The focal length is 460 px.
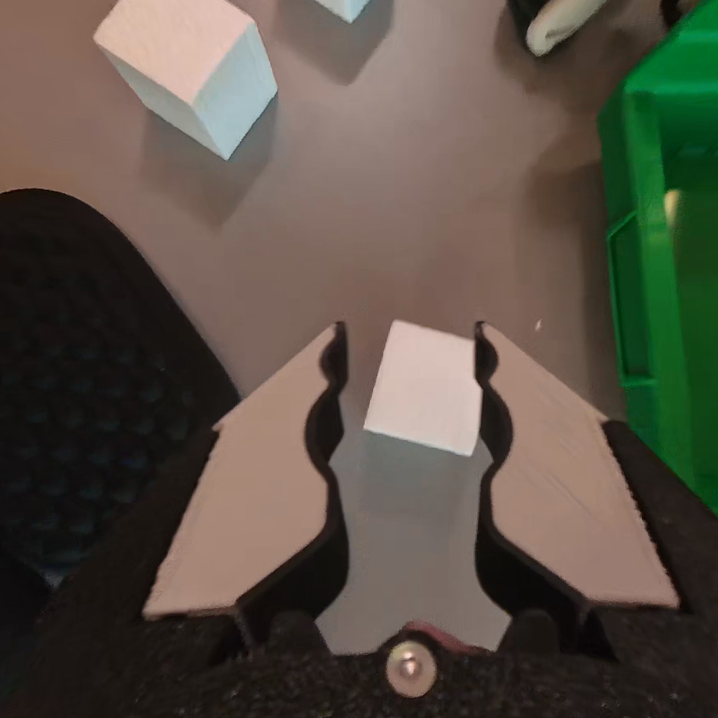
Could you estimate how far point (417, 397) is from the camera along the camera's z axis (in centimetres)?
19.4

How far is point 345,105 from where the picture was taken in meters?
0.26

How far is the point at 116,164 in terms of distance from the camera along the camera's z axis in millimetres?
263

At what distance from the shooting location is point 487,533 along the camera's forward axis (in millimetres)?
70

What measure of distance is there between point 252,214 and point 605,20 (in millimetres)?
235

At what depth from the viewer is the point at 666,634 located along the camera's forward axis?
53mm

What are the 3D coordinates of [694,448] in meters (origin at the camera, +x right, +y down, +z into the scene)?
(0.188, 0.050, 0.231)

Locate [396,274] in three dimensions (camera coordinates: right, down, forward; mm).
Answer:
(23, -45, 251)

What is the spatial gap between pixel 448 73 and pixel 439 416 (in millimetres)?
199

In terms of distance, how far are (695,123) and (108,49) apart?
27.9 centimetres

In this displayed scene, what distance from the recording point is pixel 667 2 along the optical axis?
0.779 feet

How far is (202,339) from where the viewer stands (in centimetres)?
25.2

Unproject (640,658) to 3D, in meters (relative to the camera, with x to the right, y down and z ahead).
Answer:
(0.035, 0.037, 0.051)

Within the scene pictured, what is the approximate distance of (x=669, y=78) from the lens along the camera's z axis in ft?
0.64

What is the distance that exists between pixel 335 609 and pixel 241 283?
0.18 meters

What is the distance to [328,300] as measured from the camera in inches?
9.91
